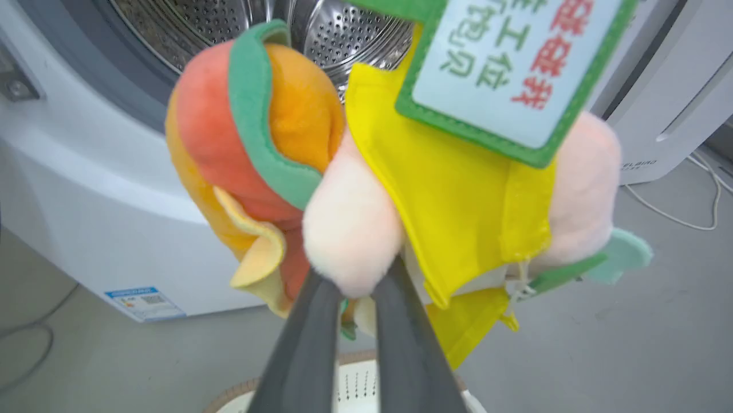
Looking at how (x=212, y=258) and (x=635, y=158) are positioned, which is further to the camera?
(x=635, y=158)

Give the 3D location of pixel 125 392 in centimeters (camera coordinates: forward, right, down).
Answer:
(41.1, -36.5, 29.6)

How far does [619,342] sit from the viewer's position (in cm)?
47.5

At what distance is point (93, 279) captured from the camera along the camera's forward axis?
0.35m

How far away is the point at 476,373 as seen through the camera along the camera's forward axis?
443 mm

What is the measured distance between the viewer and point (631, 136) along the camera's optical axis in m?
0.57

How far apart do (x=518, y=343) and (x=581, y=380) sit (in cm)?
10.6

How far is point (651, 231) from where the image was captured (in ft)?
2.15

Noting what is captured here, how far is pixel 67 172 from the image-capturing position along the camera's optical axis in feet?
0.78

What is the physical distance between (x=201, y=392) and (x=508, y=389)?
1.552ft

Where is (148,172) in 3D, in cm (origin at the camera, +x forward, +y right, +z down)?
(27.5, -21.3, -2.7)

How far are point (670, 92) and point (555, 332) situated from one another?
19.93 inches

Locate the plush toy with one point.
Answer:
[349, 241]

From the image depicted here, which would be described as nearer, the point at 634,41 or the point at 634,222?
the point at 634,41

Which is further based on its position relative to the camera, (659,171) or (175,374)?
(659,171)

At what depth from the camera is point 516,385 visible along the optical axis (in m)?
0.43

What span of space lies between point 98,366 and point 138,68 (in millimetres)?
491

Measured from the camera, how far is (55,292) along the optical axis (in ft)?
1.68

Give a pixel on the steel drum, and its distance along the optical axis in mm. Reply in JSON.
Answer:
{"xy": [343, 34], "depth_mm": 565}
